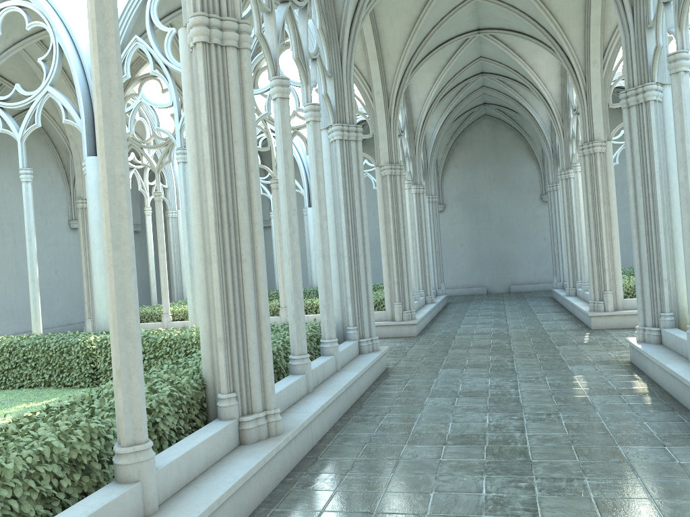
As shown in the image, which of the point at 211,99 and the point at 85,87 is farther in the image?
the point at 85,87

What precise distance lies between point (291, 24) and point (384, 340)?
7.77 m

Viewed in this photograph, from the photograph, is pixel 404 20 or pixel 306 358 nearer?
pixel 306 358

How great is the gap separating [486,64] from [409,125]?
3278mm

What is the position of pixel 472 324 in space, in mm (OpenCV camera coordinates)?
(3290, 1702, 15477)

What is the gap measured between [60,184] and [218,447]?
1953 centimetres

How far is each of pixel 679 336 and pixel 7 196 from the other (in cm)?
1909

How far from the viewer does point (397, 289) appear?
552 inches

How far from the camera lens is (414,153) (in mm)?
18649

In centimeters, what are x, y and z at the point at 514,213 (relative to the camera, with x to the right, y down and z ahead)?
(732, -194, 2582)

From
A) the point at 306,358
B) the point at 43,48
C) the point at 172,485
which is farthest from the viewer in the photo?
the point at 43,48

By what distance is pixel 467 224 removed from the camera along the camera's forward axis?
86.3ft

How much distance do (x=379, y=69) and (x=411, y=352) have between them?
655 cm

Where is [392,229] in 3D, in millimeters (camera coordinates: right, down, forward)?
(1116, -673, 14042)

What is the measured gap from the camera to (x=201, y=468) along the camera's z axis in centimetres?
445

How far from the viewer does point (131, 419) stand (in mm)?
3754

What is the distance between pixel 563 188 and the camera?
695 inches

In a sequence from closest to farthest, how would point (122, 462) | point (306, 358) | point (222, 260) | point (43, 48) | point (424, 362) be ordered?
point (122, 462) < point (222, 260) < point (306, 358) < point (424, 362) < point (43, 48)

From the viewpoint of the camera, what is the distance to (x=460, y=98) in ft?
69.9

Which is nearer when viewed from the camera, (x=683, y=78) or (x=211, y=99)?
(x=211, y=99)

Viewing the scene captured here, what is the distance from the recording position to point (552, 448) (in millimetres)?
5497

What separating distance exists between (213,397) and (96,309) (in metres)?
6.32

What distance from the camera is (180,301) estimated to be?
63.1 ft
